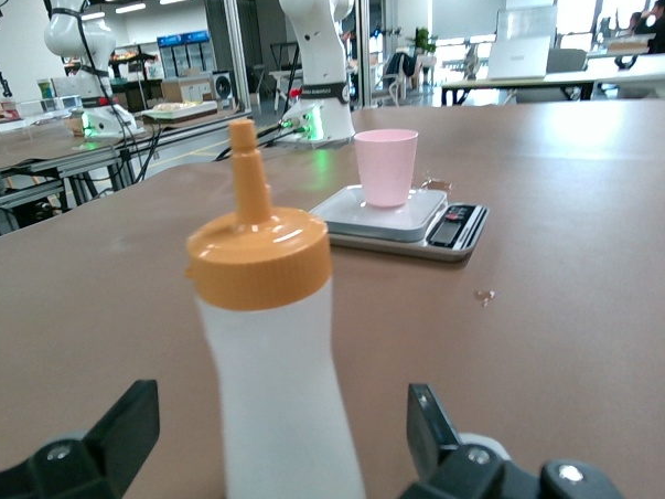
| jaw alignment to the cup at (384, 150) | Right: 92 millimetres, up: 118 millimetres |
| fingertip-to-bottle at (259, 269) displacement | Left: 7 millimetres, up: 52 millimetres, back: 24 millimetres |
| jaw tip to the kitchen scale at (430, 227) distance | 362 millimetres |
| the cup at (384, 150) along-axis offset from the jaw tips | 329 millimetres |
